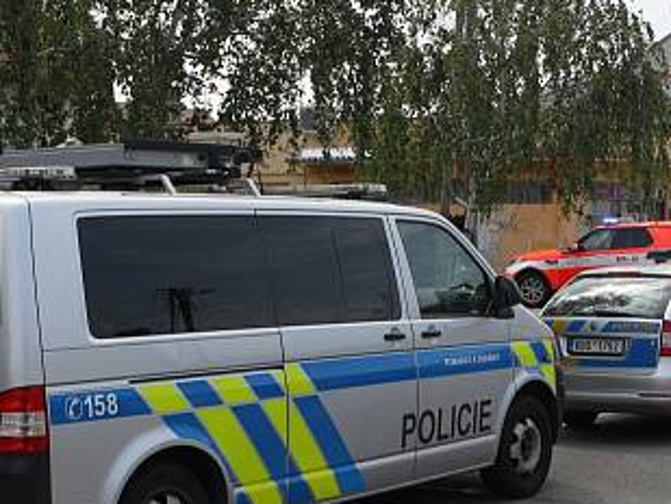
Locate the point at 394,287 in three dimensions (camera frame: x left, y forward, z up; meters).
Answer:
(-0.32, 8.60, -0.19)

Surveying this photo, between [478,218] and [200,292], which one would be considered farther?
[478,218]

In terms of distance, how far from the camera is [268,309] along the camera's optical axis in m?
7.67

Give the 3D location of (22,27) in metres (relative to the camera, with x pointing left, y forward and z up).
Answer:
(2.04, 10.84, 1.47)

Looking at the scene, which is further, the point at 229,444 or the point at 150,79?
the point at 150,79

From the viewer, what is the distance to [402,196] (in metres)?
25.1

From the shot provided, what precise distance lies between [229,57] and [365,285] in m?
5.65

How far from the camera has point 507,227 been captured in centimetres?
4091

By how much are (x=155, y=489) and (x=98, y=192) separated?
134cm

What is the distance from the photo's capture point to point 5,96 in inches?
441

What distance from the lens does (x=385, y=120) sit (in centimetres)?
1837

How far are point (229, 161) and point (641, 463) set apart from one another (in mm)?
4374

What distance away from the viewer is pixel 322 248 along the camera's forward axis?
8.13 m

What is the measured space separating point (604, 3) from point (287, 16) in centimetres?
1147

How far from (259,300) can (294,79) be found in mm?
6460

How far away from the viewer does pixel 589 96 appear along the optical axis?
23.9 m

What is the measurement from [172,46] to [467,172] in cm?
1240

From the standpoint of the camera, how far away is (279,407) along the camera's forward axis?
7620 millimetres

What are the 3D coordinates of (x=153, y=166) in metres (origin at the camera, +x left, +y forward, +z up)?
(0.90, 8.06, 0.42)

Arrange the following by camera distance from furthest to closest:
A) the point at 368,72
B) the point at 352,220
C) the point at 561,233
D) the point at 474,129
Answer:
the point at 561,233 → the point at 474,129 → the point at 368,72 → the point at 352,220

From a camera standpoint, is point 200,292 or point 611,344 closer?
point 200,292

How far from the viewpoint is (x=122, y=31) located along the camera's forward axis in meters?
12.0

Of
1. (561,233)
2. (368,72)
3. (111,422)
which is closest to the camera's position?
(111,422)
